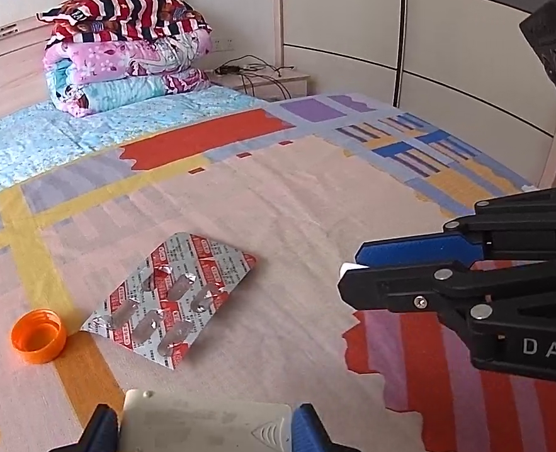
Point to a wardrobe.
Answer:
(415, 0)

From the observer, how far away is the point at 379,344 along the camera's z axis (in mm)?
194

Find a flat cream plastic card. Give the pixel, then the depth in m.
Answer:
(207, 436), 0.103 m

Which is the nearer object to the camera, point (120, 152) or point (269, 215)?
point (269, 215)

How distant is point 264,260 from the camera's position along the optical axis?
0.780 feet

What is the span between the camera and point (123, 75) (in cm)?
136.2

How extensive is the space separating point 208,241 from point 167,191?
0.271 ft

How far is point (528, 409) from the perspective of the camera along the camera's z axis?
0.17 metres

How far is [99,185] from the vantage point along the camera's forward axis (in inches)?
11.91

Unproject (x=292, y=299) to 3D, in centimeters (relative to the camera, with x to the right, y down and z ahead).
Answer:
(0.8, 4.1, 21.4)

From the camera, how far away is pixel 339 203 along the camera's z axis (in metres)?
0.30

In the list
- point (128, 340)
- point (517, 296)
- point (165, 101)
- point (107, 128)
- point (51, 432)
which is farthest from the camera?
point (165, 101)

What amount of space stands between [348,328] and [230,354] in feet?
0.21

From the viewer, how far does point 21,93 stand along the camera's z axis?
1.45 meters

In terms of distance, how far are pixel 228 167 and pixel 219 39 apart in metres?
2.00

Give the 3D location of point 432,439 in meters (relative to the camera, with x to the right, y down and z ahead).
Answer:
(0.078, 0.093, 0.151)

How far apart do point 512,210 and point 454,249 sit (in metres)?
0.04

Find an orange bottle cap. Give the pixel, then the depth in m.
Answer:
(38, 335), 0.173 m

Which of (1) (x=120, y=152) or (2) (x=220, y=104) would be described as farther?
(2) (x=220, y=104)

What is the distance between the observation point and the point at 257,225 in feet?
0.88
